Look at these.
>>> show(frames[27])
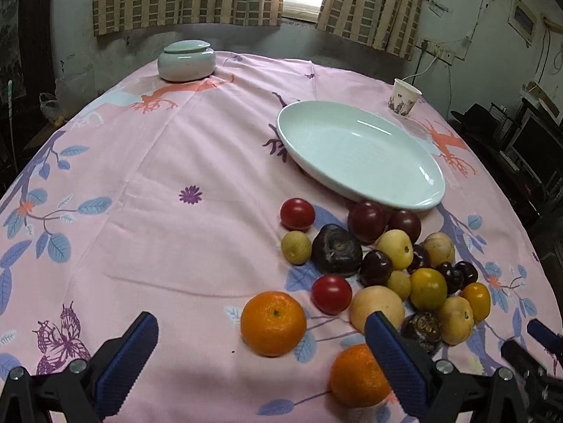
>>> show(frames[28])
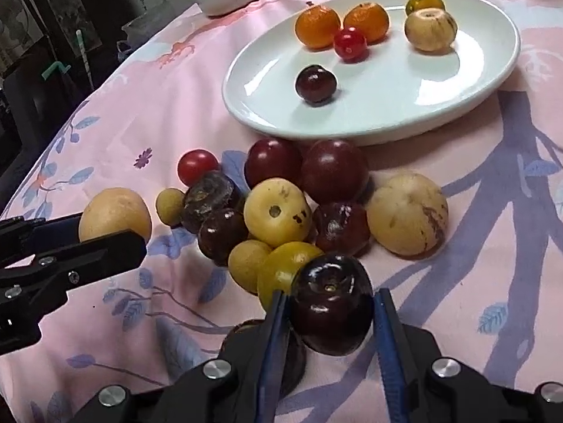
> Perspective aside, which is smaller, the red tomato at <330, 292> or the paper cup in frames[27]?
The red tomato
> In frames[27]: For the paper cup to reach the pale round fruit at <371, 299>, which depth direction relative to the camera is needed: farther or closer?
Closer
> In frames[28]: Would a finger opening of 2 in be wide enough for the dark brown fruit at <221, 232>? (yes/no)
Yes
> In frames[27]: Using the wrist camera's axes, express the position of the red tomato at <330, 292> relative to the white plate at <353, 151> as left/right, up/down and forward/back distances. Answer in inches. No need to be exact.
Left: 3 in; down: 7 in; back: 6 in
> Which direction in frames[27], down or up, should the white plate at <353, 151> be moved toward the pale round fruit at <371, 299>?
Down
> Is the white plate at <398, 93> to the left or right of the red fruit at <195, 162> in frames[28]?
Right
